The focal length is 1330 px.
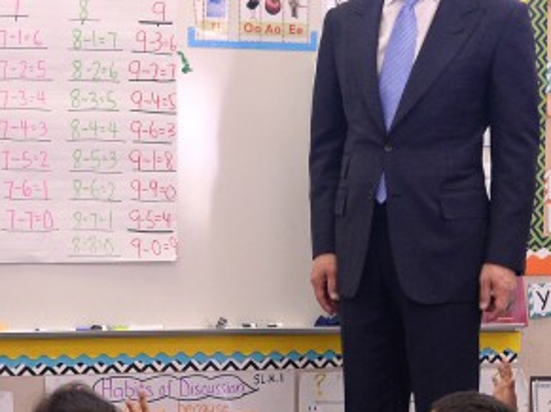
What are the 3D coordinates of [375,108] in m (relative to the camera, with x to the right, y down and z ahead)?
(0.25, -0.24, 3.44)

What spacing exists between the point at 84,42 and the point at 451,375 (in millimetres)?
1378

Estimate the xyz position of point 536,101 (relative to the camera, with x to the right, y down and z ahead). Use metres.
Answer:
(0.64, -0.26, 3.42)

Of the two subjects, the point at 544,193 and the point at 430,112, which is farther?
the point at 544,193

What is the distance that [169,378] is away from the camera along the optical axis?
150 inches

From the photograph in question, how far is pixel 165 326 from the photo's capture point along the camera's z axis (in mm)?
3829

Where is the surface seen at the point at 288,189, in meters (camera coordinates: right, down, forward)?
(0.04, -0.05, 3.99)

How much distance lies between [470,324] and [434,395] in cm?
21

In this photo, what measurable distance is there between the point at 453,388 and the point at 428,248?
35cm

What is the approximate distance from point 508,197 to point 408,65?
0.42 meters

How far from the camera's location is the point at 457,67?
134 inches

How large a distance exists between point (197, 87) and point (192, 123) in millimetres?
106

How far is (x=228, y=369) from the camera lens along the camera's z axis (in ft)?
12.7

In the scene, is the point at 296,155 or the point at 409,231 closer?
the point at 409,231

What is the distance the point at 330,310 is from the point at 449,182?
1.54 ft

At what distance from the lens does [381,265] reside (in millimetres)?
3446

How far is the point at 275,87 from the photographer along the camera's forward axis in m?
3.99

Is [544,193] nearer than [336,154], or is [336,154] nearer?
[336,154]

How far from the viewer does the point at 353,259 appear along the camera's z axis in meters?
3.43

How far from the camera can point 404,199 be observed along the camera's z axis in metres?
3.37

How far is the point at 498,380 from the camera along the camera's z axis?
10.4ft
